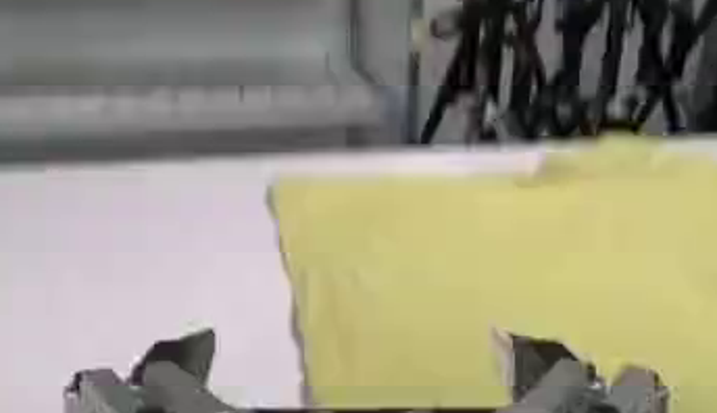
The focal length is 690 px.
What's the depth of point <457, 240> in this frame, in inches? 19.8
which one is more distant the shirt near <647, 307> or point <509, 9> point <509, 9>
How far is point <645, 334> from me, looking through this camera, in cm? 40.0
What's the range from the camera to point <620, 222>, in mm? 541
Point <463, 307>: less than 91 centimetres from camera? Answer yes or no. yes
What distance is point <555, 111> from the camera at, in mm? 1361
